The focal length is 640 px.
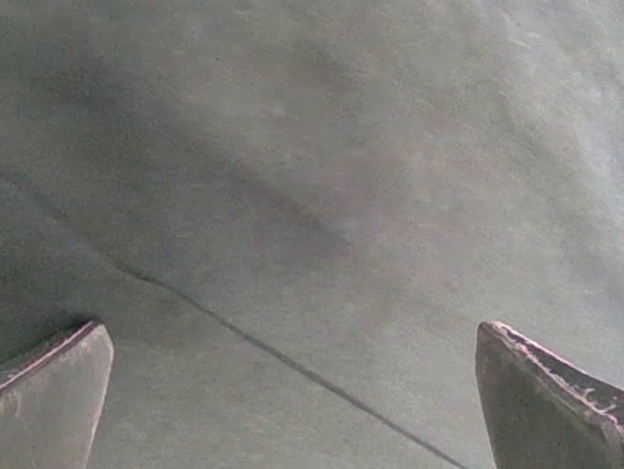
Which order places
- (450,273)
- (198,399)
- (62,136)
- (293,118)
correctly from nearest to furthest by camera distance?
(62,136) < (293,118) < (198,399) < (450,273)

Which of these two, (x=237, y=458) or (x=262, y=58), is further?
(x=237, y=458)

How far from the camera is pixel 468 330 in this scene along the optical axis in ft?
0.70

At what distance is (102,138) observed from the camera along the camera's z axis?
0.437 feet

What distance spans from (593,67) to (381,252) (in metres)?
0.09

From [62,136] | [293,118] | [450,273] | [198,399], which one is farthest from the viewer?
[450,273]

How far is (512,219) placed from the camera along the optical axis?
0.655 ft

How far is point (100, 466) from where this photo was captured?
170 millimetres

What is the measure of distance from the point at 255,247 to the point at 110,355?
0.141 feet

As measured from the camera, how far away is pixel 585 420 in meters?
0.09

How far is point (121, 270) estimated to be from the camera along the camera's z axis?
148 mm

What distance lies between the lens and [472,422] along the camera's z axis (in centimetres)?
23.8

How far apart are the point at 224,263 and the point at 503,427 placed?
76mm

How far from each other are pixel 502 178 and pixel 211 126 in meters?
0.09

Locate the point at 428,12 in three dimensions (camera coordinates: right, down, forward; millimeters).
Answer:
(29, -54, 154)

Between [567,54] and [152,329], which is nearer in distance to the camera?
[152,329]

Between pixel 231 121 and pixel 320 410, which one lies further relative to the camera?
pixel 320 410

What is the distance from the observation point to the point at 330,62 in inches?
5.85

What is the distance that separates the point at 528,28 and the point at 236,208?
3.64 inches

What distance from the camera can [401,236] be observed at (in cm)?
18.1

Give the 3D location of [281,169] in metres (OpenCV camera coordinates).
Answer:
(-0.007, -0.016, 0.155)

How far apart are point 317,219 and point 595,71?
9.7 cm

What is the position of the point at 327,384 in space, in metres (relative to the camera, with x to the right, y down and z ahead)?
(0.005, 0.046, 0.194)
